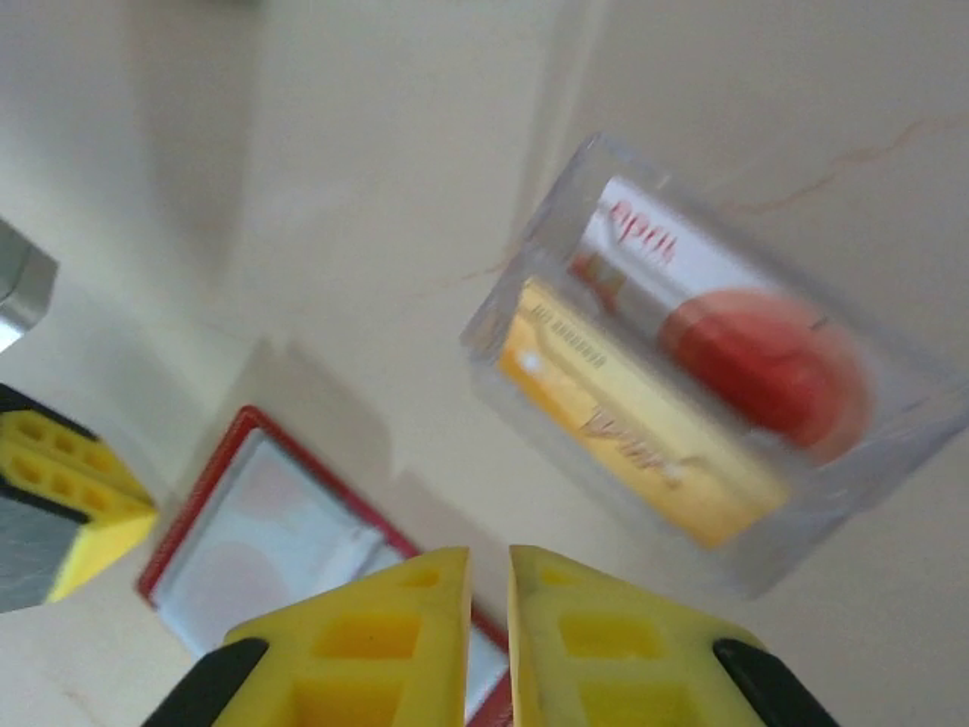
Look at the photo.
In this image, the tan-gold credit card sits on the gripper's right.
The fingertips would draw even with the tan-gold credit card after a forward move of three inches.
